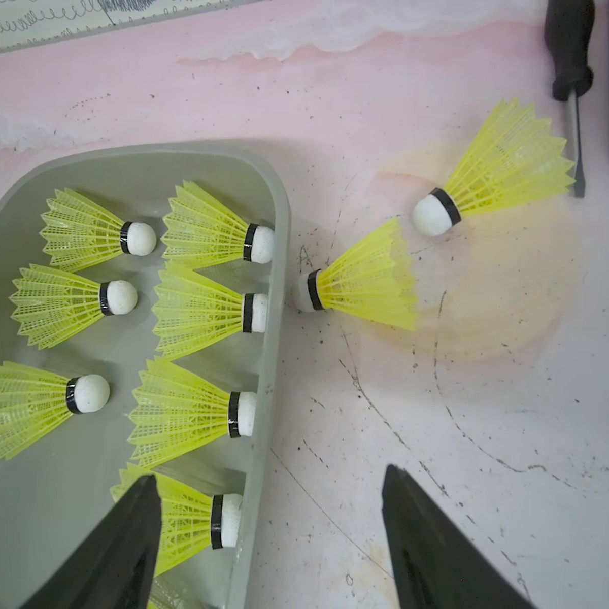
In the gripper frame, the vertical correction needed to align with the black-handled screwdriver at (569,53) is 4.9 inches up.
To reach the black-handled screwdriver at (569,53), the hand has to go right.
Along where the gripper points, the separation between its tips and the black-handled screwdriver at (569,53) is 8.4 inches.
